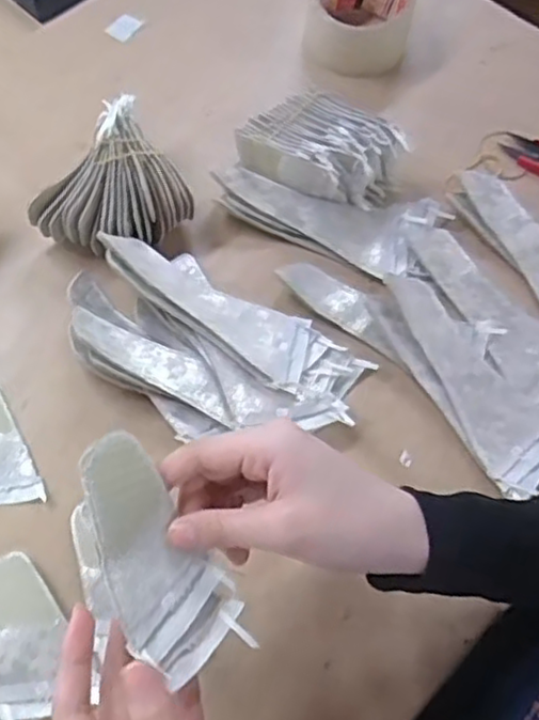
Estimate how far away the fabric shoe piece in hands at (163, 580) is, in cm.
33.6
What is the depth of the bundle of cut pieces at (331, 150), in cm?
56.9
